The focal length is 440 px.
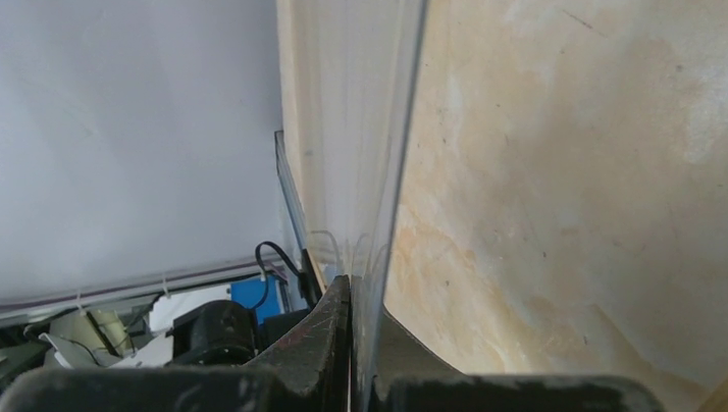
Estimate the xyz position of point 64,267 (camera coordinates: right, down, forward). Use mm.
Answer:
(-483, 100, 702)

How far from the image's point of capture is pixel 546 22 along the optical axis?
0.334ft

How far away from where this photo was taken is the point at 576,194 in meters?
0.101

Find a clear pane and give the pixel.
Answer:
(355, 97)

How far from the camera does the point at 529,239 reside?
0.120 metres

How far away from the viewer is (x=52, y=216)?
2.068 ft

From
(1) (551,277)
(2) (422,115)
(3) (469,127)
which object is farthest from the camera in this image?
(2) (422,115)

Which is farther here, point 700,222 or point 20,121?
point 20,121

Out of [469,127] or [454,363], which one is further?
[454,363]

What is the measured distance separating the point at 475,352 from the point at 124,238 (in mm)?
683

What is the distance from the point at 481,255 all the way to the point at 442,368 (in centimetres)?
7.6

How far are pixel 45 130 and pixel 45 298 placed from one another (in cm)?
34.7

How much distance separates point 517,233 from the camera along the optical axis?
0.125 meters

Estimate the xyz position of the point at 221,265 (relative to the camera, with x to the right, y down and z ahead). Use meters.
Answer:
(-0.262, 0.111, 0.810)

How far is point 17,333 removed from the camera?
760mm

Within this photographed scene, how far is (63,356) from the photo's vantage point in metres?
0.713

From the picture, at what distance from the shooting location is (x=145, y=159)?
0.614 metres

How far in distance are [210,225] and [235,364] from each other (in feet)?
1.219
